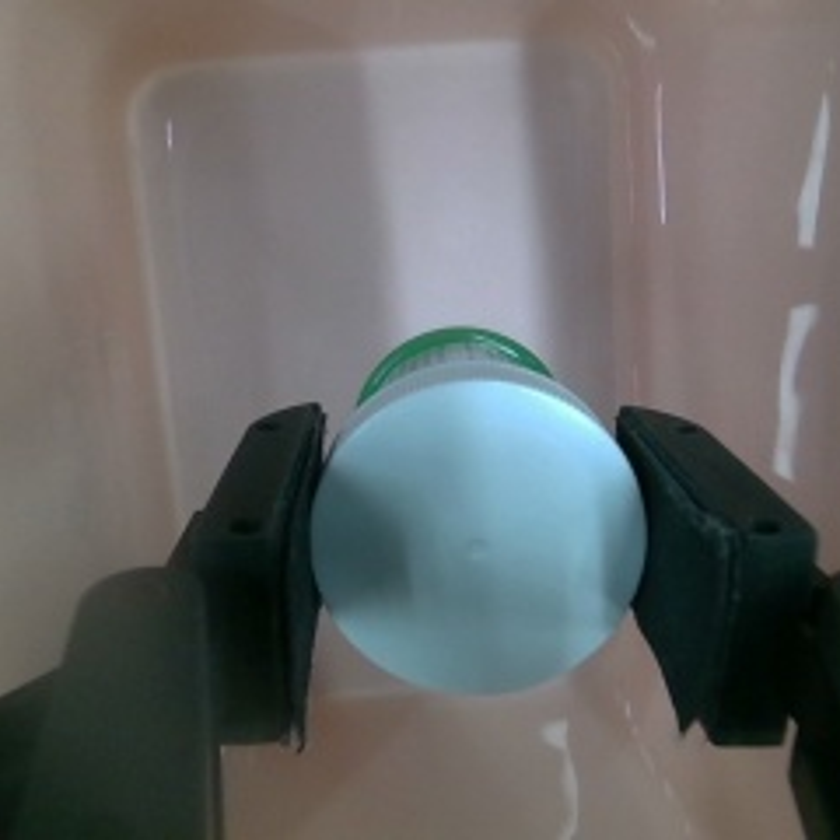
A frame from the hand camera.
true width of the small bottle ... 4 cm
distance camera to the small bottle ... 9 cm
